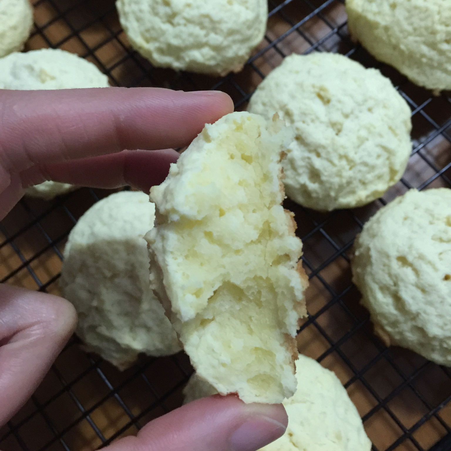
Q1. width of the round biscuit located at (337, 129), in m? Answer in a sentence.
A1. The width across the round biscuit located at (337, 129) works out to 0.066 meters.

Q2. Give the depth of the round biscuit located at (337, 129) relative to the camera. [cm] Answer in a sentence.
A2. The z-distance from the camera to the round biscuit located at (337, 129) is 26.1 centimeters.

